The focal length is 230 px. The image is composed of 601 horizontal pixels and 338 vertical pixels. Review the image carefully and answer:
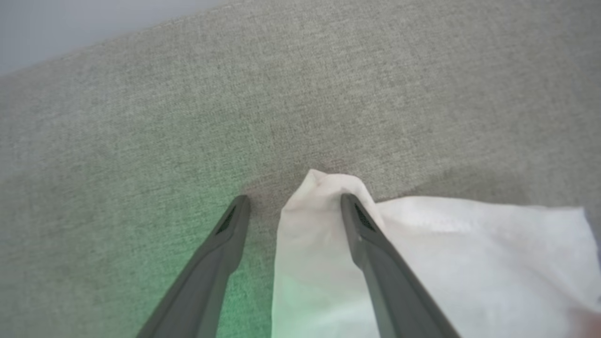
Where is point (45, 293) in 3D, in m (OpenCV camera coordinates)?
(-0.140, 0.074, 0.119)

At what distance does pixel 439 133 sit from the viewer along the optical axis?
12.0 cm

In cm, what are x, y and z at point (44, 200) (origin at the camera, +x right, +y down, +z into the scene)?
(-13.9, 2.2, 12.1)

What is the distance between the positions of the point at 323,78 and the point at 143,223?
122mm

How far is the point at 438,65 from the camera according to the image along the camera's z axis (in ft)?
0.40

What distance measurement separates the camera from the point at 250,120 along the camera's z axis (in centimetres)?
12.3

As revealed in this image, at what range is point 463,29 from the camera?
0.12 m

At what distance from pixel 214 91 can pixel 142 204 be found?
71 mm

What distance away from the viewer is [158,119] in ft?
0.41

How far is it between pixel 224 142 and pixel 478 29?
0.15 m

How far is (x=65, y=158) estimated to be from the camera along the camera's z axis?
12.2 cm

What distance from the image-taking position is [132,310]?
0.384ft

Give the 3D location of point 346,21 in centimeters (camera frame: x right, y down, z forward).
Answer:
(2.8, -7.6, 12.5)

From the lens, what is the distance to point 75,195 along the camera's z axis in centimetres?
12.0

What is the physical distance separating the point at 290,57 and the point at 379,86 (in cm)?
5.0

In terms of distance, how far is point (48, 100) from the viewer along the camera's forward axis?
0.12 m

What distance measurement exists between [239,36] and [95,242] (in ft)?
0.45

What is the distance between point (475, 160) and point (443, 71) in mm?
51
